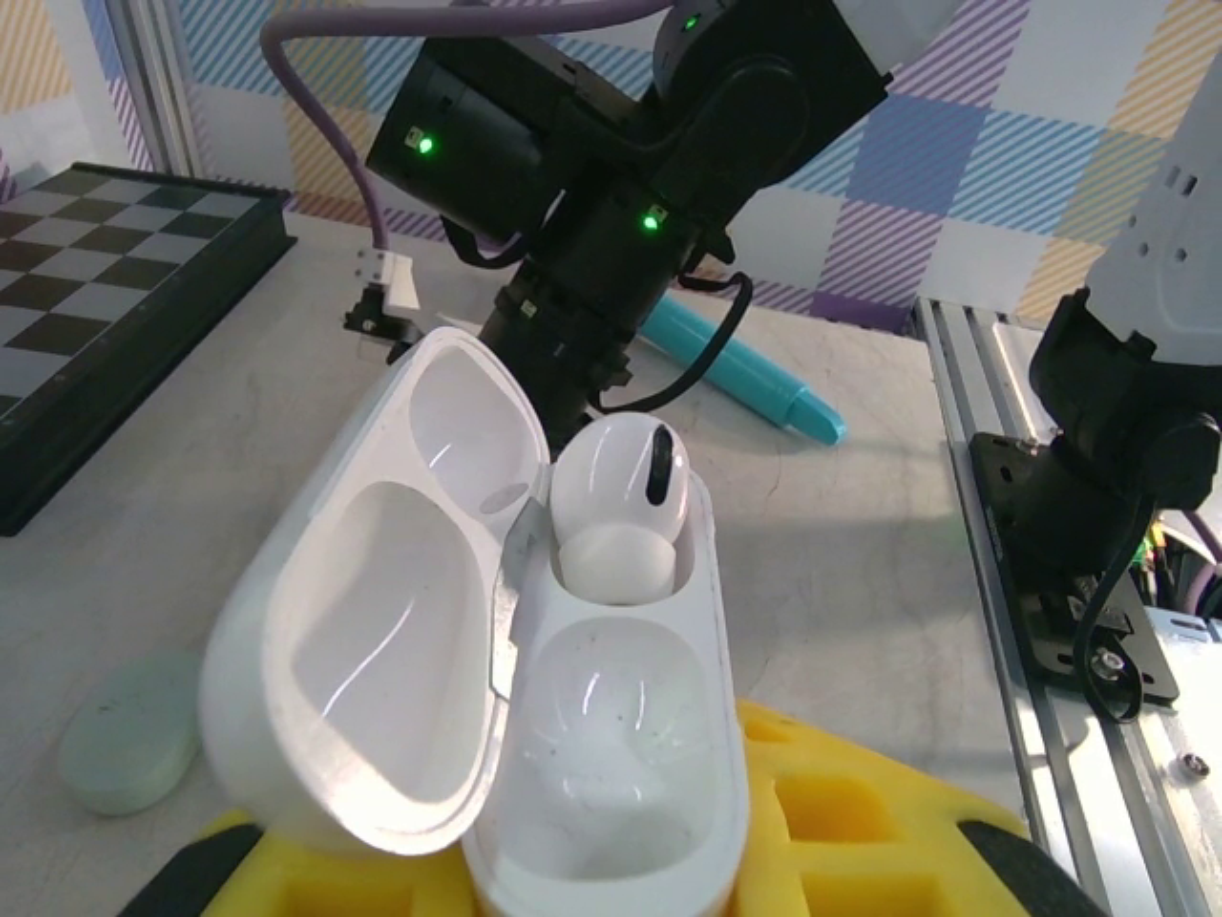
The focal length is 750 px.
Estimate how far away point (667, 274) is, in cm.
28.6
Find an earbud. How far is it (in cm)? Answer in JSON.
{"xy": [621, 472], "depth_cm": 7.6}
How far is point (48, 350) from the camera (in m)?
0.42
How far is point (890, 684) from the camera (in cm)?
35.3
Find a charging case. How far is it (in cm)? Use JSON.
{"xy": [396, 711], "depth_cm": 5.5}
